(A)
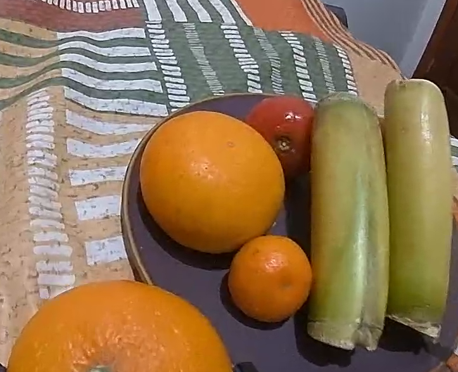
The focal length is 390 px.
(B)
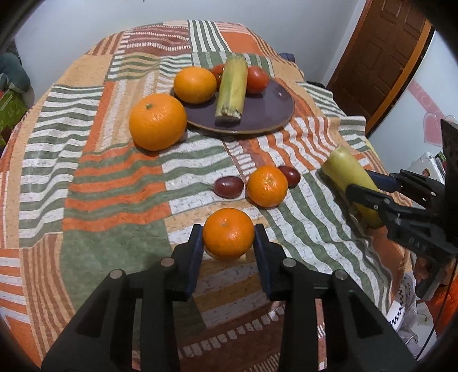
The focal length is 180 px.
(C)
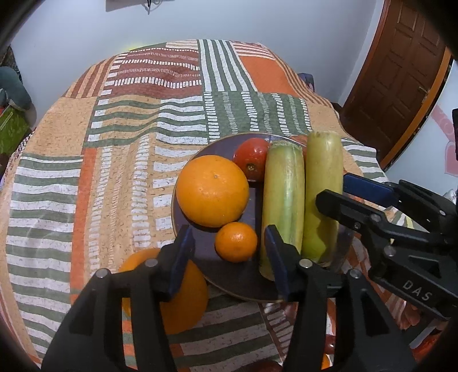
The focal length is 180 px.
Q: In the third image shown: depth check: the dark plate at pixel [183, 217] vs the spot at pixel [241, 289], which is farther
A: The dark plate at pixel [183, 217].
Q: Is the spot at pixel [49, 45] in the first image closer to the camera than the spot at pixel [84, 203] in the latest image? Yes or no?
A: No.
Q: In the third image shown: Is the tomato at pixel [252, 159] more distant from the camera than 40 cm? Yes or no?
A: No.
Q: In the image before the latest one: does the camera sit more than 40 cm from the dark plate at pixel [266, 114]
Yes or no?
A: No.
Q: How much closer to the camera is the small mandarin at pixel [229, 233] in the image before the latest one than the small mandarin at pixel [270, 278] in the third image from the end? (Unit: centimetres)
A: 4.7 cm.
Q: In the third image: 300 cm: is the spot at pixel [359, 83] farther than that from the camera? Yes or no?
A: No.
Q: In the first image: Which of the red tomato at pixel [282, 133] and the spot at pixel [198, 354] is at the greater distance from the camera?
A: The red tomato at pixel [282, 133].
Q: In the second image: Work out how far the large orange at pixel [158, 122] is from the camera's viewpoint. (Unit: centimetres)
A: 15.5 cm.
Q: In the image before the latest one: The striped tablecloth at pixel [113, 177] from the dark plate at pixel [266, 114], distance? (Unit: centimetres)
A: 21.5 cm.
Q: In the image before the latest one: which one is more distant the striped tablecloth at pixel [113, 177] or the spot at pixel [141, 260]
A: The striped tablecloth at pixel [113, 177].
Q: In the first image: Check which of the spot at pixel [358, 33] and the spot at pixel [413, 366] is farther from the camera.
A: The spot at pixel [358, 33].
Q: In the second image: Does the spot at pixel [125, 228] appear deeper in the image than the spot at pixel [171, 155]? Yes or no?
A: No.
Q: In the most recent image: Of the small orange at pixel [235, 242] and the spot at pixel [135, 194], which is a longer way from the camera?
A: The spot at pixel [135, 194].
